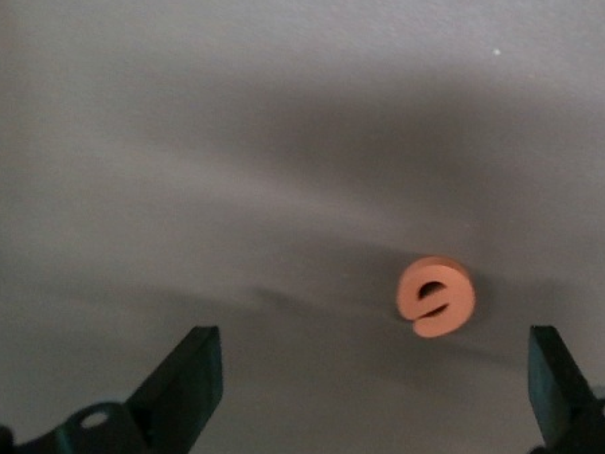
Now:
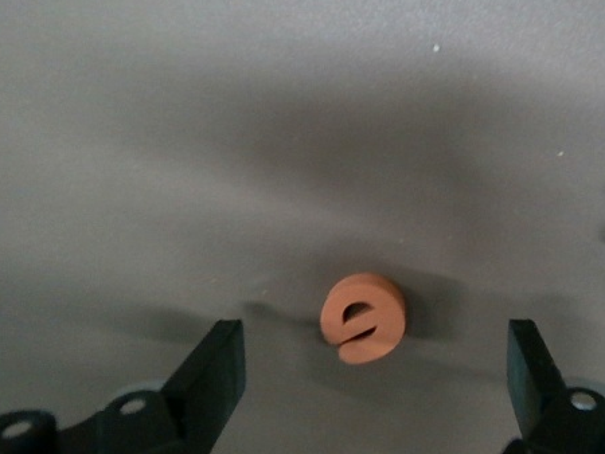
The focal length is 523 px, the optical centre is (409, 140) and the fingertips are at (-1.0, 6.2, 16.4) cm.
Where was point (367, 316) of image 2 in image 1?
[440, 294]
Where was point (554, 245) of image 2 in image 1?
out of view
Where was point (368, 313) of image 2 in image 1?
[441, 292]
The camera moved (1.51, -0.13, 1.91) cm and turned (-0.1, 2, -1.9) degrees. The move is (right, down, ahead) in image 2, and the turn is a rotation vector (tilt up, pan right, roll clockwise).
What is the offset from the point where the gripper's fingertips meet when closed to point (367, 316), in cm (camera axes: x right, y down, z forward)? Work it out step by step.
In image 1: (440, 294)
Lens distortion: small
With the camera's turn undone = (440, 294) rotated by (0.1, -2, 1.9) degrees = (417, 293)
Shift in x = 417 - 367 = 50 px
Pixels from centre = 417 - 409 = 8 px
Depth = (focal length * move right - pixels from centre * move ahead) / shift = (523 * 1.51 - 8 * 1.91) / 50 = (789.73 - 15.28) / 50 = 774.45 / 50 = 15.5 cm
Right of the camera = (x - centre x) * depth / focal length = (367 - 409) * 15.5 / 523 = -1.2 cm
Down from the camera = (y - centre y) * depth / focal length = (316 - 140) * 15.5 / 523 = 5.2 cm
From the fingertips = (right, down, depth) - fingertips = (-1.2, 5.2, 15.5) - (-1.0, 6.2, 16.4) = (-0.2, -1.0, -0.9) cm
Between the fingers? maybe
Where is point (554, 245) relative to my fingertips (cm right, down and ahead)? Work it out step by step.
In image 1: out of view, so can't triangulate
Estimated depth ≈ 16.1 cm
Right of the camera = (x - centre x) * depth / focal length = (554 - 409) * 16.1 / 523 = 4.5 cm
Down from the camera = (y - centre y) * depth / focal length = (245 - 140) * 16.1 / 523 = 3.2 cm
From the fingertips = (right, down, depth) - fingertips = (4.5, 3.2, 16.1) - (-1.0, 6.2, 16.4) = (5.5, -3.0, -0.3) cm
Between the fingers? no
